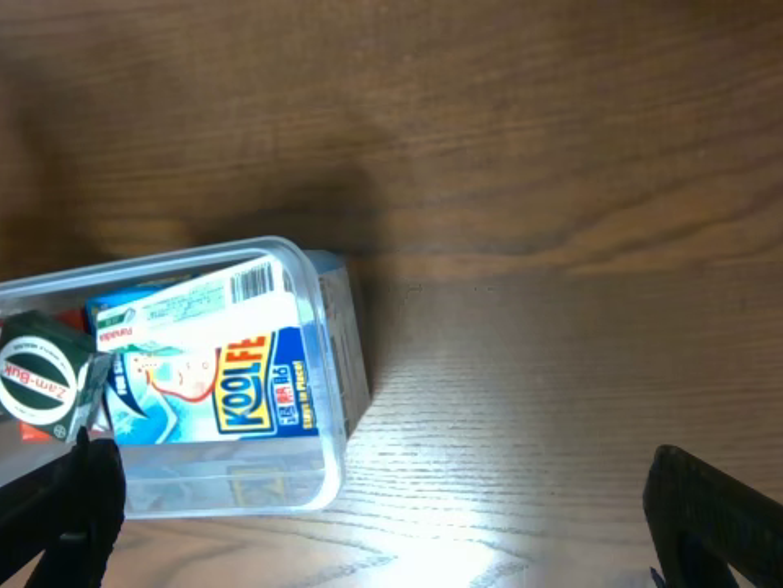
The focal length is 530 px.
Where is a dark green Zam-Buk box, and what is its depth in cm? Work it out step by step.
Location: (49, 374)
Endpoints: (24, 420), (71, 327)
Span in the image = √((71 - 24)² + (420 - 327)²) = 104 px
Physical span ≈ 6.5 cm
Depth = focal length · physical span / span in the image = 530 · 6.5 / 104 = 33.1 cm
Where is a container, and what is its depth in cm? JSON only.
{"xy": [255, 476], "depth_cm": 31.1}
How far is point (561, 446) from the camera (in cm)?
31.8
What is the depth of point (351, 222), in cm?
32.9
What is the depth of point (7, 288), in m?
0.277
